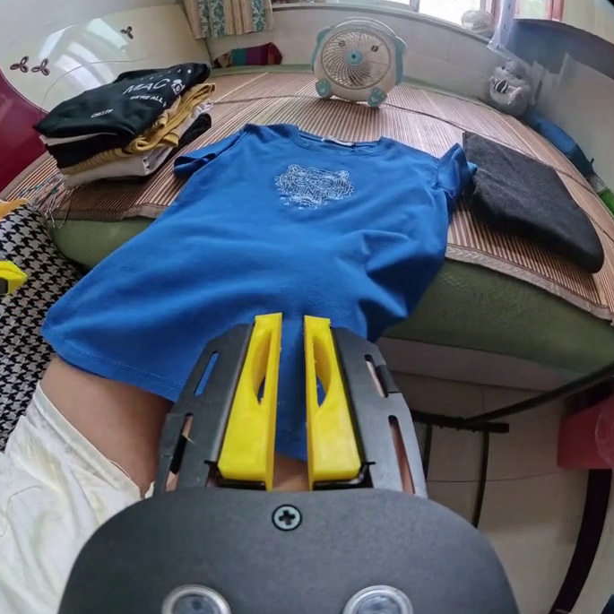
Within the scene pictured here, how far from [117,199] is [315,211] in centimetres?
45.6

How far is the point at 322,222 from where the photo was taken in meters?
0.361

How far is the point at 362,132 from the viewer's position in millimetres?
545

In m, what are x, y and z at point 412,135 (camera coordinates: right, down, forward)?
(0.277, -0.451, 0.548)

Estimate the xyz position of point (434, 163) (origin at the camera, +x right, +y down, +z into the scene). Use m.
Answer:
(0.268, -0.306, 0.452)

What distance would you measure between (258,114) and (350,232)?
22.61 inches

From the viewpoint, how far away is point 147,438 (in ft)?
0.704

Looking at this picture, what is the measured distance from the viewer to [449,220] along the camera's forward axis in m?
0.367

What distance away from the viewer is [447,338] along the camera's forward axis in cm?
37.6

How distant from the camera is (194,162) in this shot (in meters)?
0.430

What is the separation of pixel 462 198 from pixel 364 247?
10.35 inches

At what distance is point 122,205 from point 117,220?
55 mm

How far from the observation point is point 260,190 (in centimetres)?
40.9

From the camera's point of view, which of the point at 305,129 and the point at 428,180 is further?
the point at 305,129

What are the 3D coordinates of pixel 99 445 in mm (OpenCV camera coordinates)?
(-220, 141, 182)

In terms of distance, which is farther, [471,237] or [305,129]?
[305,129]

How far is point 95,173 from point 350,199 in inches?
22.34

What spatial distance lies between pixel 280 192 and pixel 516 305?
1.389ft

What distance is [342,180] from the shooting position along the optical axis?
0.419 m

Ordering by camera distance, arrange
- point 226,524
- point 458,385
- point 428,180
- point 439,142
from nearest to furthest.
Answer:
point 226,524 → point 428,180 → point 439,142 → point 458,385

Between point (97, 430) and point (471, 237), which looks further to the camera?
point (471, 237)

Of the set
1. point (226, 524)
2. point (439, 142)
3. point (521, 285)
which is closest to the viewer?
point (226, 524)

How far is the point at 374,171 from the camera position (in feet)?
1.425
